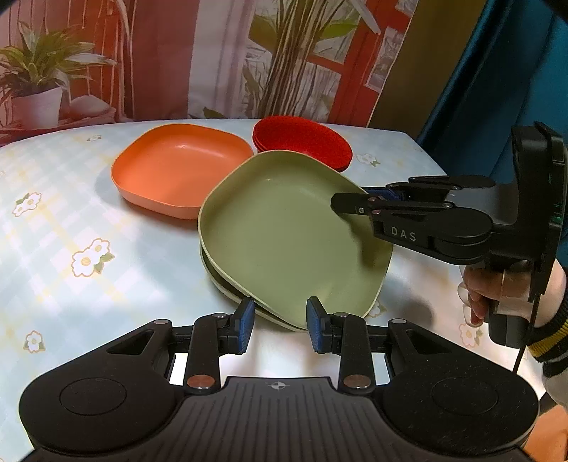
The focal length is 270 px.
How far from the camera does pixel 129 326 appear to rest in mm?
171

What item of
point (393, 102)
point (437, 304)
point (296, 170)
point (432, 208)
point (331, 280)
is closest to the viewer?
point (432, 208)

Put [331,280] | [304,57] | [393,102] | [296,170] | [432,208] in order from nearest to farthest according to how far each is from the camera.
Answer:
[432,208] → [331,280] → [296,170] → [304,57] → [393,102]

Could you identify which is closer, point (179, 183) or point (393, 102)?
point (179, 183)

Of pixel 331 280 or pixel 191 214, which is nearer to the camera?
pixel 331 280

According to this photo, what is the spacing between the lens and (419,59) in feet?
1.425

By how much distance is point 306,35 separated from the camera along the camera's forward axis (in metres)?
0.365

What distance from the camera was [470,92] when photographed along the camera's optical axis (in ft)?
1.480

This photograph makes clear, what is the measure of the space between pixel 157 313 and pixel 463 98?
74.9cm

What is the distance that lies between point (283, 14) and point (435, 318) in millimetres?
494

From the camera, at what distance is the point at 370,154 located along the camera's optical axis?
16.89 inches

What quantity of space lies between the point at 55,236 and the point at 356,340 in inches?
10.98

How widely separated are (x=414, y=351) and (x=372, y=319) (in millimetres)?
166

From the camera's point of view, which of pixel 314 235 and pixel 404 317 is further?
pixel 404 317

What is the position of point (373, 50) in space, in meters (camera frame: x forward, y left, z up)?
(0.400, -0.184, 0.364)

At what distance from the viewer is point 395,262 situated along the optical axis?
273 millimetres

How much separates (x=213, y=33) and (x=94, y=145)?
262 mm

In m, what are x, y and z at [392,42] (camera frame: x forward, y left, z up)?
(0.386, -0.226, 0.387)

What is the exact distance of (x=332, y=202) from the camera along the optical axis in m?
0.201

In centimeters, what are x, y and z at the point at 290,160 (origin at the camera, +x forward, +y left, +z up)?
(20.3, -0.9, 6.0)

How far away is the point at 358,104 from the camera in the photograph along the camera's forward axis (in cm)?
50.0

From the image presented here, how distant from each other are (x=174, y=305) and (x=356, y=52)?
0.513 metres

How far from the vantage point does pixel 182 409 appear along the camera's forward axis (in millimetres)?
50
